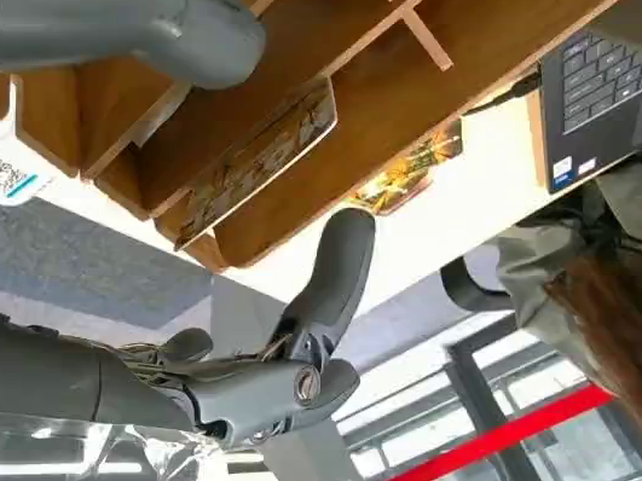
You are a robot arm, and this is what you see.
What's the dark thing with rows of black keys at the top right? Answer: A laptop.
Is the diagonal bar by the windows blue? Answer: No, it's red.
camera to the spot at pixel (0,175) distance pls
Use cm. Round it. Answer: 24
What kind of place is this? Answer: It looks like an indoor office or lab with a desk and big windows.
